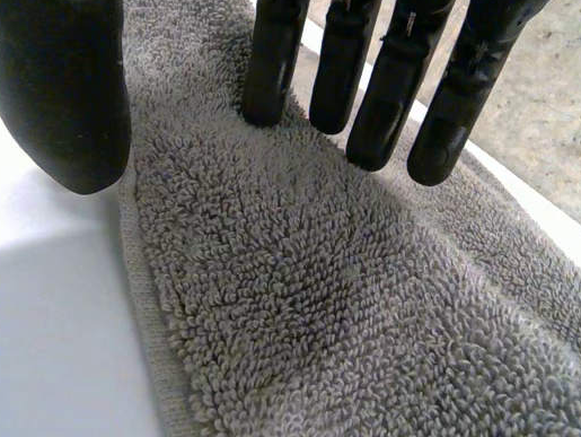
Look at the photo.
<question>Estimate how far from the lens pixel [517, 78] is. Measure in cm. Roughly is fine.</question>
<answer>Looks like 55 centimeters.</answer>
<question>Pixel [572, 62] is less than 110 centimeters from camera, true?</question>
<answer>Yes</answer>
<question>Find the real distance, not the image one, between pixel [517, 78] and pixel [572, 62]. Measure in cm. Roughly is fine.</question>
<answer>Roughly 6 centimeters.</answer>
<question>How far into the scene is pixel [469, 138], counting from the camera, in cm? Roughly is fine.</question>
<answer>59 centimeters from the camera.</answer>
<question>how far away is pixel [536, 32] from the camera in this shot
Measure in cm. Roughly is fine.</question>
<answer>53 centimeters.</answer>
